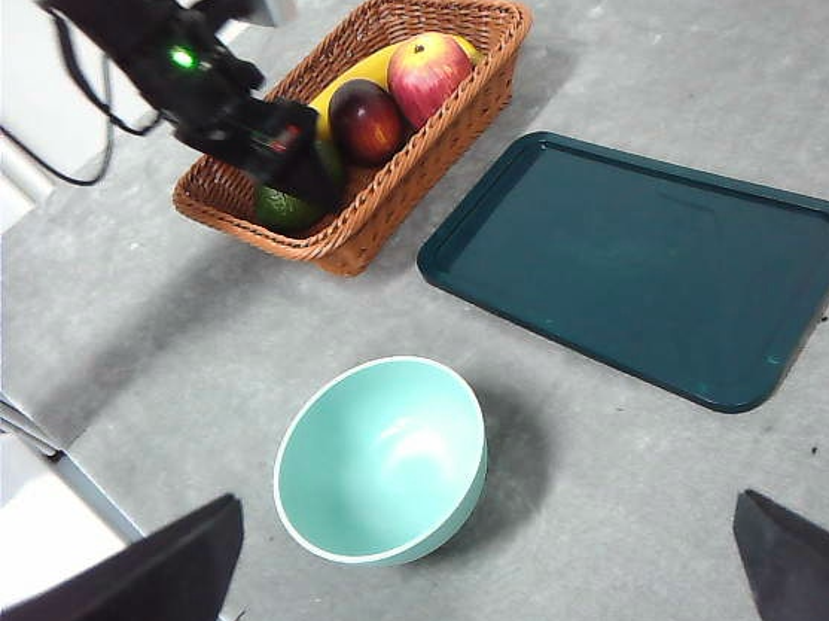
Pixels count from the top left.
How far is the dark tray near (689, 279) displaced sideways from the gripper fingers? A rough figure will do. Around 13 centimetres right.
